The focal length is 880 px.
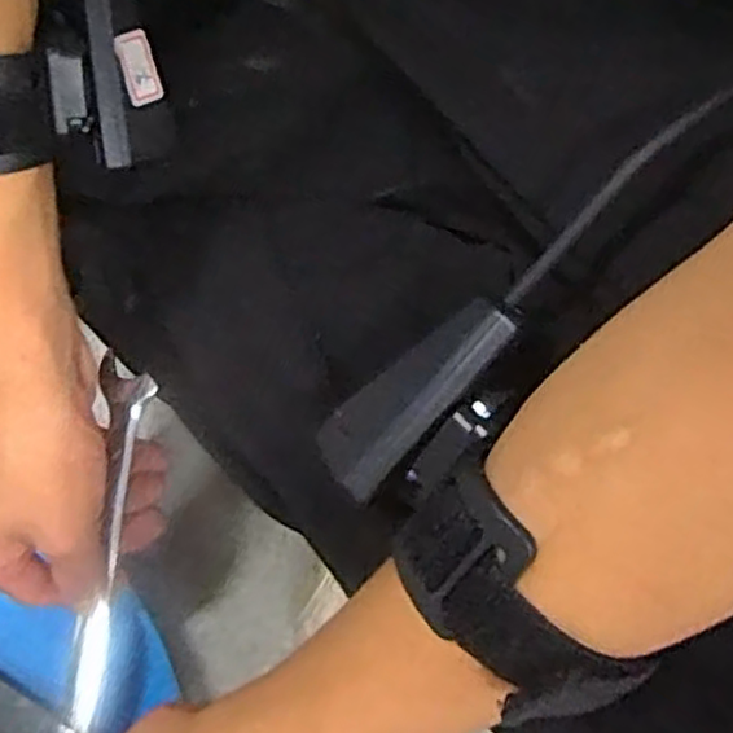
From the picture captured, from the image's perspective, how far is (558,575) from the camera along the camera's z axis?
199 millimetres

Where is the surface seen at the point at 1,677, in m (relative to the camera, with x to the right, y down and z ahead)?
(-0.163, 0.137, 0.399)

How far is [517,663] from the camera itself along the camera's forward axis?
208mm

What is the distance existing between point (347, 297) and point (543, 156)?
0.260 ft

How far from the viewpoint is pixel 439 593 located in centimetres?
21.2

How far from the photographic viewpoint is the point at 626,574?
19.3 centimetres

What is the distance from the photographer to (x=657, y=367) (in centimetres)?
18.9

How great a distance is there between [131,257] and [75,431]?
0.293 ft

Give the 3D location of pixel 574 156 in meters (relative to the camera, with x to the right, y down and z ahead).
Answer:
(0.065, -0.067, 0.276)

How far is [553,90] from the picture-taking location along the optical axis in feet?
0.922

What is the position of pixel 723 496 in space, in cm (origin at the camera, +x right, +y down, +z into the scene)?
(7.1, 2.5, 17.9)

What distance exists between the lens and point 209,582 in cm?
42.8

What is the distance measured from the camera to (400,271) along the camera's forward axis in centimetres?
29.3

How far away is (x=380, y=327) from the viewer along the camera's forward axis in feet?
0.942
